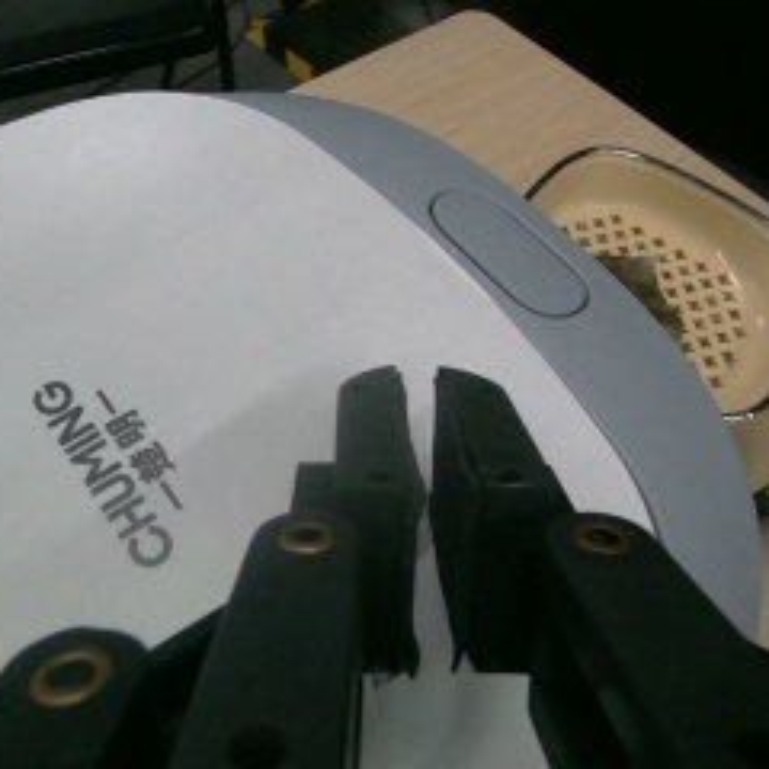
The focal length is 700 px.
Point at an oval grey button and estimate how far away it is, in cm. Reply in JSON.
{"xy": [507, 251], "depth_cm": 15.1}
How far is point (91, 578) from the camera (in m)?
0.087
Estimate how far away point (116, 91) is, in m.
1.493
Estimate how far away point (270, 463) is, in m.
0.096
